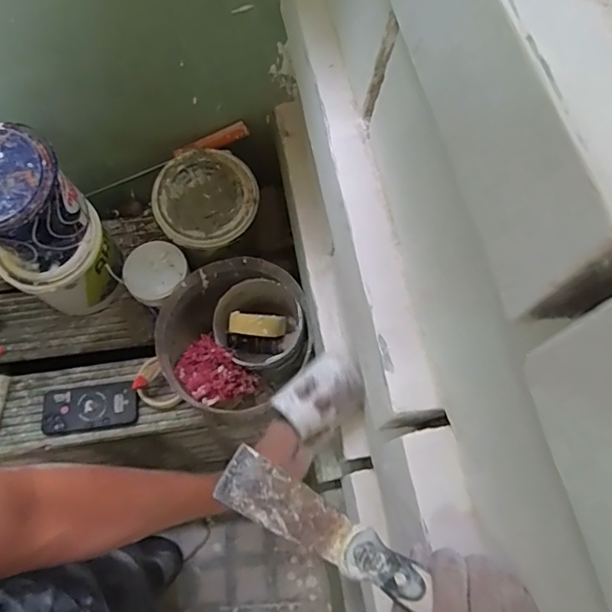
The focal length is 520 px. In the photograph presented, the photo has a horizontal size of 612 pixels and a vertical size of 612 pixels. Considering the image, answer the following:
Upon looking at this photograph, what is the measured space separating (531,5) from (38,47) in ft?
2.30

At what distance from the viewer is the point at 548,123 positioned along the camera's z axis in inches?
6.76

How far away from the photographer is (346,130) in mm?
508

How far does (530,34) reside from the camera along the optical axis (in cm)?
17.9

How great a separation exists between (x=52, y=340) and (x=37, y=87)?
45.8cm

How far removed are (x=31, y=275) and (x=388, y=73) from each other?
633mm

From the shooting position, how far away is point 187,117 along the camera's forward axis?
33.18 inches

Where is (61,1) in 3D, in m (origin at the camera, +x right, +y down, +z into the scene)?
(-0.309, -0.385, 0.613)

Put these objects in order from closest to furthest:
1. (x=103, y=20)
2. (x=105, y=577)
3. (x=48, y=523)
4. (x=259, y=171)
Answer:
1. (x=48, y=523)
2. (x=105, y=577)
3. (x=103, y=20)
4. (x=259, y=171)

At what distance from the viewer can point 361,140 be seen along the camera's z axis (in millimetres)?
504

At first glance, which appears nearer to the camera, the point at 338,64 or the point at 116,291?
the point at 338,64

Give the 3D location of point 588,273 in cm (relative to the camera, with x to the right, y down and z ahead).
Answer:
(9.2, -1.1, 17.4)

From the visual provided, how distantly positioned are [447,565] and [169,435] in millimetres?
682

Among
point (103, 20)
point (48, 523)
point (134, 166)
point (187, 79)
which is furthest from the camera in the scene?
point (134, 166)

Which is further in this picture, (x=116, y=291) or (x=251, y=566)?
(x=251, y=566)

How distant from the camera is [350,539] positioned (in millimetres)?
335

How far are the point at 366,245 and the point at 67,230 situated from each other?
0.51 metres

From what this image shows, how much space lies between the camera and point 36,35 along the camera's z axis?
0.65 meters

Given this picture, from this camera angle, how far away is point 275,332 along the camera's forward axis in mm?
811

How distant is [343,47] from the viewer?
1.785ft

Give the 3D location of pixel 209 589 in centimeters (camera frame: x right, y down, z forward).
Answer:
(-23.8, 68.4, 128.6)

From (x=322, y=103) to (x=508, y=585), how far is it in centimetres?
43.1

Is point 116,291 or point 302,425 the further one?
point 116,291
